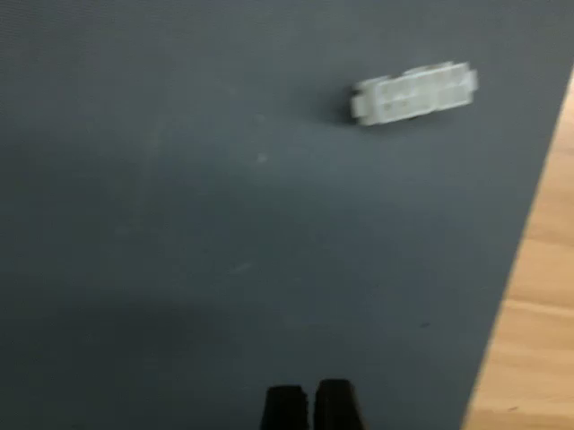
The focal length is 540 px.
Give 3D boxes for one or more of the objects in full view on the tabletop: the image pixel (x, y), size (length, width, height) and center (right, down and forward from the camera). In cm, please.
- white plastic connector: [422, 90]; [3.1, 1.1, 2.4]; [3.1, -3.2, 14.4] cm

